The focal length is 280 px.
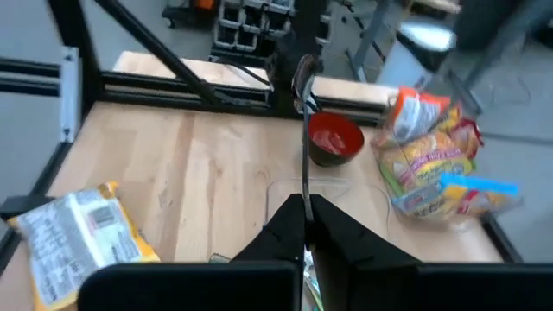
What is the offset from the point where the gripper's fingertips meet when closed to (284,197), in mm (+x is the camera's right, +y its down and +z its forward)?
(1, 48, 360)

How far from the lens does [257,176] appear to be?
1.596ft

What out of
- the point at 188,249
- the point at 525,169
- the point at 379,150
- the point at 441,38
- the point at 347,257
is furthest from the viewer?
the point at 525,169

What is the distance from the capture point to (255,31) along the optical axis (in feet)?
6.584

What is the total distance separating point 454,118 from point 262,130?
1.220ft

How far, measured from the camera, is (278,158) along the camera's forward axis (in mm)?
524

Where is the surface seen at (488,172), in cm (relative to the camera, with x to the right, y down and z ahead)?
(149.4, 10.6, 196.5)

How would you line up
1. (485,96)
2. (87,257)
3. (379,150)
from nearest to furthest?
(87,257) < (379,150) < (485,96)

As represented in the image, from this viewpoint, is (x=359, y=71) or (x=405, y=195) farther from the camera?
(x=359, y=71)

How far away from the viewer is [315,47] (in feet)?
1.609

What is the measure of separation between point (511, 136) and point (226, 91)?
2707mm

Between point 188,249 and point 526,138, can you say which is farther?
point 526,138

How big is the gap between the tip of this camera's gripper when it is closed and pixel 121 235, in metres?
0.317

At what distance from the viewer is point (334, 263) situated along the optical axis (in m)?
0.070

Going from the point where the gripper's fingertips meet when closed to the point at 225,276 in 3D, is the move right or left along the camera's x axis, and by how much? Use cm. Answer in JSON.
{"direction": "left", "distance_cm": 1.7}

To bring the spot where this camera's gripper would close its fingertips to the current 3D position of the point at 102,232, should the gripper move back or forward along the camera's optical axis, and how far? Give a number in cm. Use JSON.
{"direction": "forward", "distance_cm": 22.2}

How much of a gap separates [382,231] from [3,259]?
516 millimetres

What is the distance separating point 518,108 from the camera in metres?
2.697

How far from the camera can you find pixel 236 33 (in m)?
2.012

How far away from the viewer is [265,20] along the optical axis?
196.5 cm

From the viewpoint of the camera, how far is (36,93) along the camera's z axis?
0.498 metres

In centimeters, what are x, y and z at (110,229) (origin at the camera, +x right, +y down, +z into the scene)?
(-20.5, 8.8, 33.8)

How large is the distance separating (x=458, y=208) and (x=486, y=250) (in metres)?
0.140

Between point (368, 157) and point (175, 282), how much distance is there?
1.901 feet

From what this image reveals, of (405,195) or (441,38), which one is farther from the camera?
(441,38)

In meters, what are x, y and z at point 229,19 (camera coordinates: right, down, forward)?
(-0.343, -0.973, 1.963)
